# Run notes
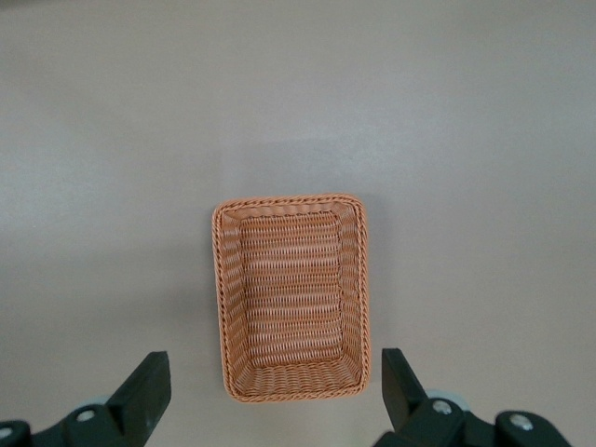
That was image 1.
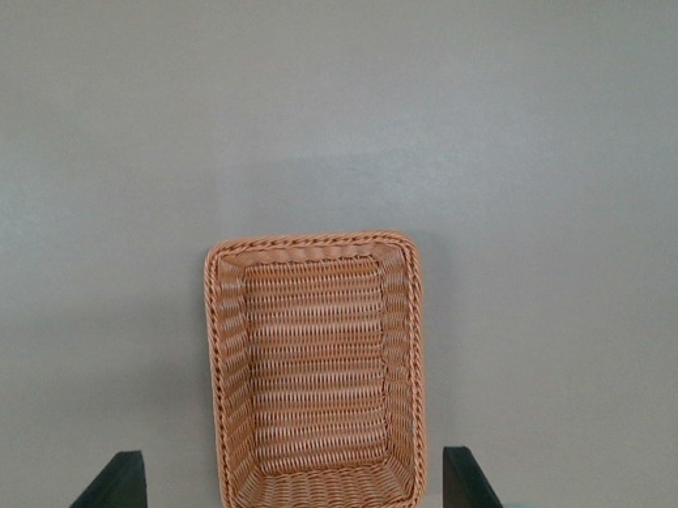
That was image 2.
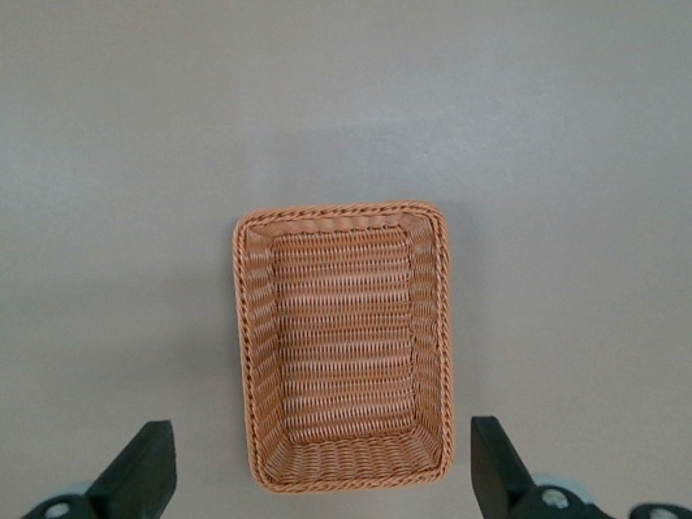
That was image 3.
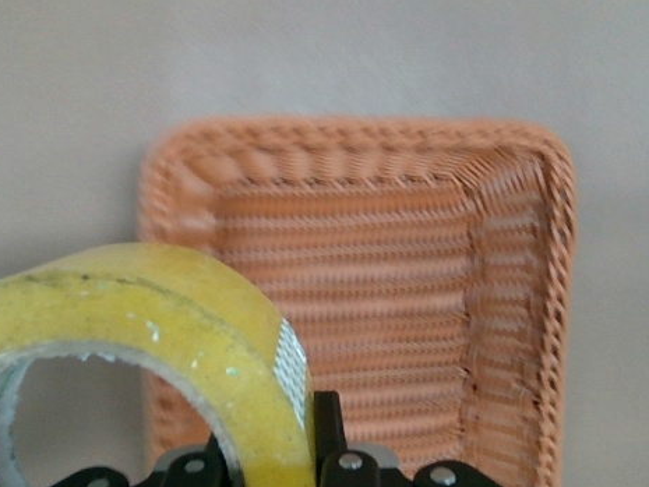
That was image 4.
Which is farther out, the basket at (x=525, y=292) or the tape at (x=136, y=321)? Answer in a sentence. Of the two, the basket at (x=525, y=292) and the tape at (x=136, y=321), the farther is the basket.
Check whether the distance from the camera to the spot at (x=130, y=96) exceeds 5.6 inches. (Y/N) Y.
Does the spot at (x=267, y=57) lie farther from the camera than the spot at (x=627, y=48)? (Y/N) N.
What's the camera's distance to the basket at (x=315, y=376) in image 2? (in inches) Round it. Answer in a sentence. Relative to the camera, the basket at (x=315, y=376) in image 2 sits at a depth of 25 inches.
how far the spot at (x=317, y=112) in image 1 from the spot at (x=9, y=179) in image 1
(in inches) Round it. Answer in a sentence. The real-world distance between the spot at (x=317, y=112) in image 1 and the spot at (x=9, y=179) in image 1 is approximately 21 inches.
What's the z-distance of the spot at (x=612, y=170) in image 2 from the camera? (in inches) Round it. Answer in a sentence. The distance from the camera to the spot at (x=612, y=170) in image 2 is 25 inches.
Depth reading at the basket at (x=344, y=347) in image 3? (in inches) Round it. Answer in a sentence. Seen from the camera, the basket at (x=344, y=347) in image 3 lies at a depth of 25 inches.
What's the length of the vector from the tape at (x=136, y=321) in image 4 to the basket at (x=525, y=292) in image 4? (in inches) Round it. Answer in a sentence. The segment joining the tape at (x=136, y=321) in image 4 and the basket at (x=525, y=292) in image 4 has a length of 11 inches.
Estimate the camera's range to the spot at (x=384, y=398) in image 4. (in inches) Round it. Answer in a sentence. The depth of the spot at (x=384, y=398) in image 4 is 14 inches.
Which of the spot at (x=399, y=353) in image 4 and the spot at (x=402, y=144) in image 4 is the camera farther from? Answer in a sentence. Of the pair the spot at (x=399, y=353) in image 4 and the spot at (x=402, y=144) in image 4, the one farther out is the spot at (x=399, y=353) in image 4.
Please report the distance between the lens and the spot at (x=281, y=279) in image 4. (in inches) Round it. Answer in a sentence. The estimated depth of the spot at (x=281, y=279) in image 4 from the camera is 13 inches.
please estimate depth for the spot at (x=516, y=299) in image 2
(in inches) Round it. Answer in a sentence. From the lens, the spot at (x=516, y=299) in image 2 is about 25 inches away.
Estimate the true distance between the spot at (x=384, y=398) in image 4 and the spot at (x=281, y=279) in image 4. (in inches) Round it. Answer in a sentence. Measured in 3D, the distance from the spot at (x=384, y=398) in image 4 to the spot at (x=281, y=279) in image 4 is 4 inches.
